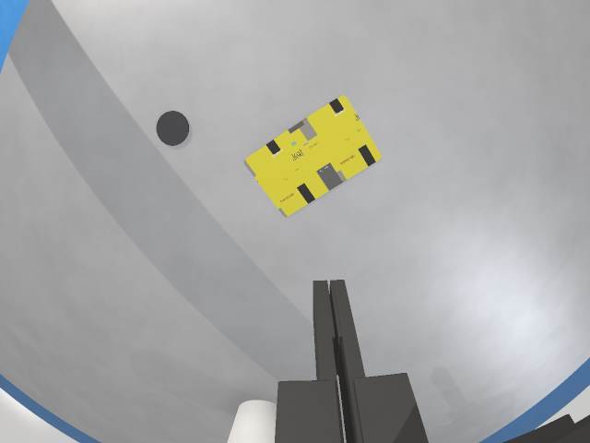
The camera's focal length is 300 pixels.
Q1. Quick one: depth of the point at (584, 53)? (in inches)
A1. 6.3 inches.

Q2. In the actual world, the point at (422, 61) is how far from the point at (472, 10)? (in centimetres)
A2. 6.5 centimetres.

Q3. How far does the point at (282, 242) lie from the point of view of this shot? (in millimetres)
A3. 240 millimetres.

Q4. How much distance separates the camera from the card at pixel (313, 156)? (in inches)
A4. 8.3 inches.

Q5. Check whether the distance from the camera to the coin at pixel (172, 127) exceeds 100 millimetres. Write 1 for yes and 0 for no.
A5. 1

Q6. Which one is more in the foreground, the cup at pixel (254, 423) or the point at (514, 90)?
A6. The point at (514, 90).

